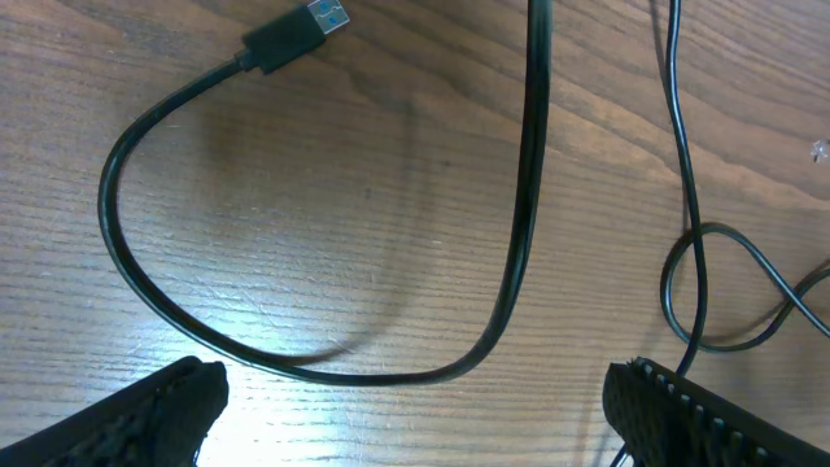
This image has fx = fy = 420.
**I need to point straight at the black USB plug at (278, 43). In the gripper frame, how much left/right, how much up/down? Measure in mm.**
Move the gripper 52 mm left and 67 mm up.

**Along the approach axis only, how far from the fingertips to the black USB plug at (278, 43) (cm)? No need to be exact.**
I'd say 10 cm.

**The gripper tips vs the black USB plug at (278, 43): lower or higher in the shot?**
The gripper tips are lower in the shot.

